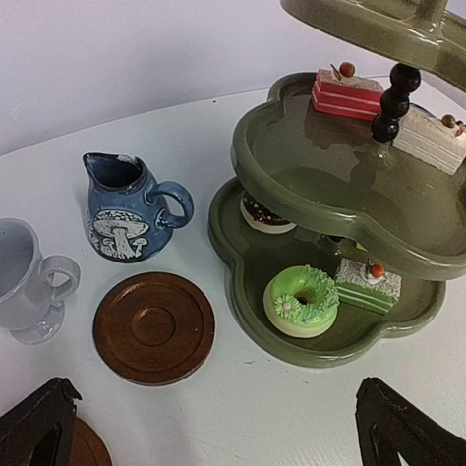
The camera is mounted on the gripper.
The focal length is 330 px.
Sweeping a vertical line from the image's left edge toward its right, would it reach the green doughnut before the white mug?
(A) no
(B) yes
(A)
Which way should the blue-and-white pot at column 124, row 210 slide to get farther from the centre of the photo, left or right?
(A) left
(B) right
(A)
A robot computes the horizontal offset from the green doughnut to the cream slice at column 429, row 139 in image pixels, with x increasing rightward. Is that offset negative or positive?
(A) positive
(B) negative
(A)
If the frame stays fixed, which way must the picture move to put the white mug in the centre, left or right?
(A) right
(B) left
(A)
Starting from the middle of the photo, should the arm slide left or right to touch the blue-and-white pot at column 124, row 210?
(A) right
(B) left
(B)
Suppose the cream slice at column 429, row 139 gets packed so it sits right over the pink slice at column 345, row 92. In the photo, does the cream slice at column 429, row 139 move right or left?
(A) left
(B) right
(A)
